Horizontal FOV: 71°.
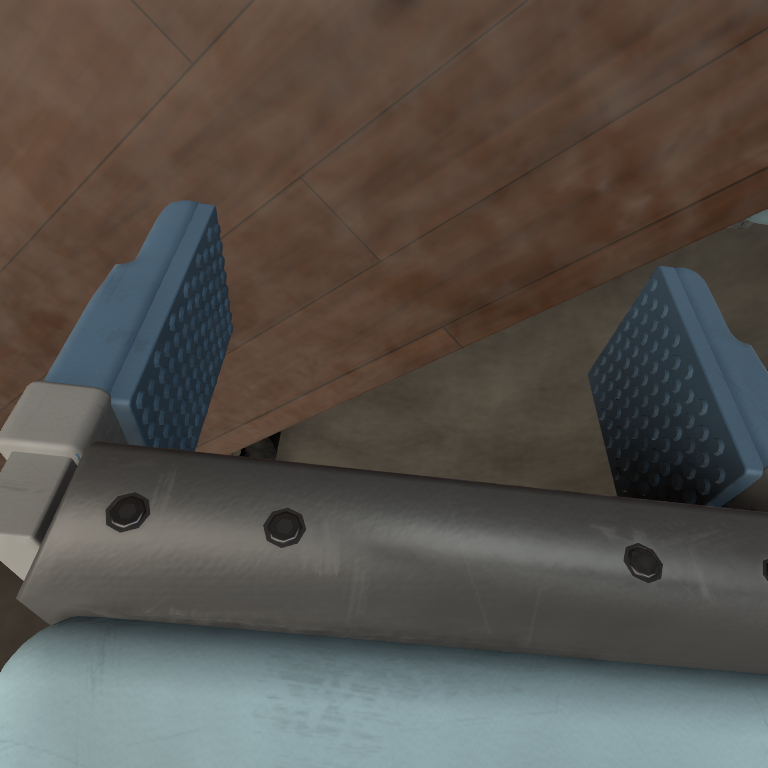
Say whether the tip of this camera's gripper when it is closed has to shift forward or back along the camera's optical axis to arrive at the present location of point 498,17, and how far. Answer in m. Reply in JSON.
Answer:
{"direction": "forward", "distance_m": 0.267}

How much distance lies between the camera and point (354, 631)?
57 millimetres

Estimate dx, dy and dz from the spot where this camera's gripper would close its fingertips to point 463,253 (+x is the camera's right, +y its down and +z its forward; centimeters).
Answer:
(7.2, -11.5, 43.2)

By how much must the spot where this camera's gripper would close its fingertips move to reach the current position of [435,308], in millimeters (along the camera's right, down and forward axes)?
(49, -67, 494)

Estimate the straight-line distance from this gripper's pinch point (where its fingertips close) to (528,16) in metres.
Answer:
0.376

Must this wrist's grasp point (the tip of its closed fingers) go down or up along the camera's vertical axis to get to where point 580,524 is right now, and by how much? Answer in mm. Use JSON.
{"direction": "down", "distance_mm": 38}

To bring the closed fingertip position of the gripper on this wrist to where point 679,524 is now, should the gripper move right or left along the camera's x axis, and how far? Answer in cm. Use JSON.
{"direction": "right", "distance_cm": 2.8}

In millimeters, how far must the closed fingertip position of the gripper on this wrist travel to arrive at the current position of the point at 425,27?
369

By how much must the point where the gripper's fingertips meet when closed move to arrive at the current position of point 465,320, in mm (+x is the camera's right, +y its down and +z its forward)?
(85, -54, 506)

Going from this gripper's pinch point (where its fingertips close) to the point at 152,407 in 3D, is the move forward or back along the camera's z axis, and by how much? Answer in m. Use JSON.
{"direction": "back", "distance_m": 0.041}

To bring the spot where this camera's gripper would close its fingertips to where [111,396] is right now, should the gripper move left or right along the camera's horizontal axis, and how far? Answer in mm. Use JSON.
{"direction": "left", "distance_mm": 50}

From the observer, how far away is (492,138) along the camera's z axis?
0.467m

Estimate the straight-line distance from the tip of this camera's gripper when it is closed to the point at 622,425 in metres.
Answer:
0.053

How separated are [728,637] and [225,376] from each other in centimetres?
72.5

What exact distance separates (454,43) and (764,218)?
925mm

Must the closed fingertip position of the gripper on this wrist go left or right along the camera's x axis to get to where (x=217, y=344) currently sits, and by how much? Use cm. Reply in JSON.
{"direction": "left", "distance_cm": 4.8}

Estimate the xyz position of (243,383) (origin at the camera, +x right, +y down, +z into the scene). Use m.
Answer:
(-0.194, -0.001, 0.749)

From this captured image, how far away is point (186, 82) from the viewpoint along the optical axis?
443 mm

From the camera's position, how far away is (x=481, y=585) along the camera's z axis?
0.061 m

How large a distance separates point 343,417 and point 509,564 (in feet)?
6.888
